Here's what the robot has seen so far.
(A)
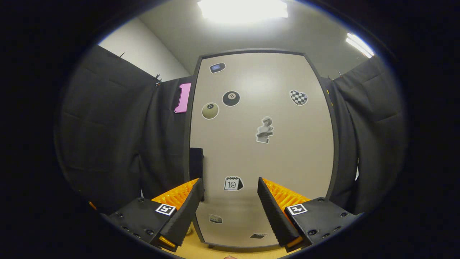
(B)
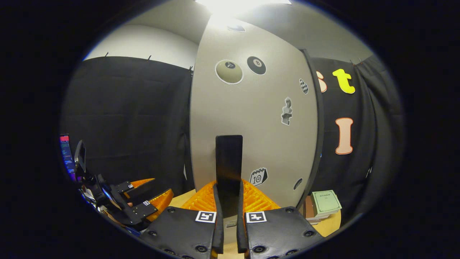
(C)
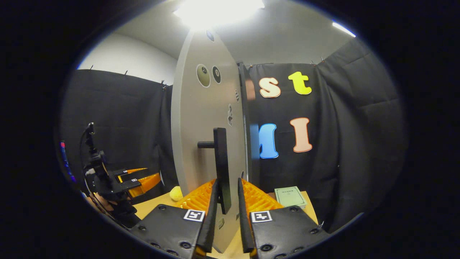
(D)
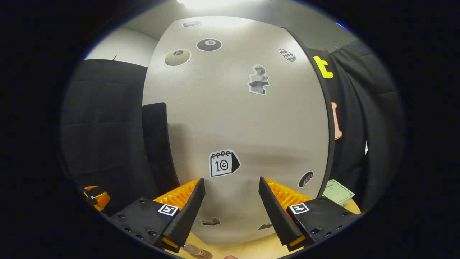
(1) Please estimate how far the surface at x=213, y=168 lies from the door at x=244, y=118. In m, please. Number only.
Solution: 0.084
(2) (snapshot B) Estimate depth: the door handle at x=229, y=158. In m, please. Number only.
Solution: 0.117
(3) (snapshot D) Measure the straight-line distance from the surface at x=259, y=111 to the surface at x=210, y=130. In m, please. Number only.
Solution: 0.075
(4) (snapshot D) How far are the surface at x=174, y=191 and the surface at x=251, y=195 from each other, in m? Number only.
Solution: 0.114
